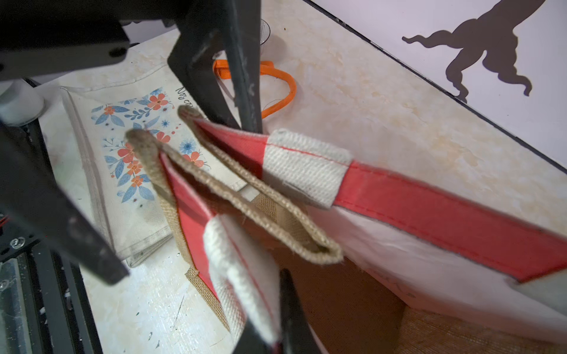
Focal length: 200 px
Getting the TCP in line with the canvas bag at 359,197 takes 40 mm to the right and 33 mm up.
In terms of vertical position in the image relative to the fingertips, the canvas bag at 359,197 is further up.
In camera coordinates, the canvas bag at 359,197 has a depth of 97 mm.
